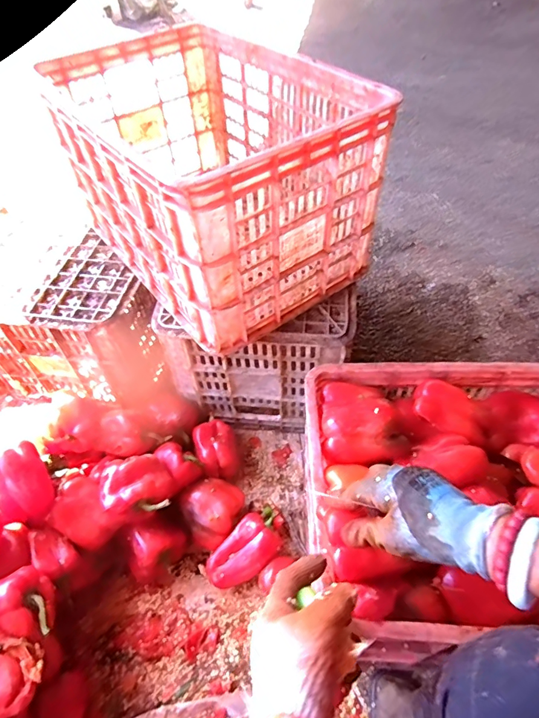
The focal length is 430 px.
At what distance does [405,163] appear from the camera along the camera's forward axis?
170.4cm

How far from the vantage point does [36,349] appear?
2.697 feet

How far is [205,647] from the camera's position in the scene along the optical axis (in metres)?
0.68

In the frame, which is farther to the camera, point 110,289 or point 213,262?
point 110,289

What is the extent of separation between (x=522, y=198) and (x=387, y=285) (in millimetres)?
717

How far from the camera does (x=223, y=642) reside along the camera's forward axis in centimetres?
68.5

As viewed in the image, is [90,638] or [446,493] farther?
[90,638]

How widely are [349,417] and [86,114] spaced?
2.369 feet

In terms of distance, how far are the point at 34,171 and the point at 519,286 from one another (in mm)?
1323

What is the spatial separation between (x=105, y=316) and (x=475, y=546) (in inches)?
25.15

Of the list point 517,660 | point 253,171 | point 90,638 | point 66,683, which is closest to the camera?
point 517,660

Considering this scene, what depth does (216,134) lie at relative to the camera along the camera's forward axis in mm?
979

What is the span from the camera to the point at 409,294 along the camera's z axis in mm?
1190

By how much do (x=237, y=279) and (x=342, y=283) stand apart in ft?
0.83

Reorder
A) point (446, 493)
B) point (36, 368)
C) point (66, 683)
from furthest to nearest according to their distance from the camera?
point (36, 368) → point (66, 683) → point (446, 493)

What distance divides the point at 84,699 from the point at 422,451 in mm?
596

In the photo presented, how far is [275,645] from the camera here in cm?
33.6

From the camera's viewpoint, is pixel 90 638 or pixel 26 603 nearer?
pixel 26 603

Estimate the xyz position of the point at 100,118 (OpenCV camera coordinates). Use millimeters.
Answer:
(-318, -452, 814)

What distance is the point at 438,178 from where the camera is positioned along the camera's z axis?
1676 mm

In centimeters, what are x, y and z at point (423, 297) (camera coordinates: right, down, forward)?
(42.0, -16.9, 118.0)

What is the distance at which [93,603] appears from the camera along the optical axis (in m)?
0.73

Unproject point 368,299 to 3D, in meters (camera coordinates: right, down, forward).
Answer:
(0.271, -0.163, 1.184)
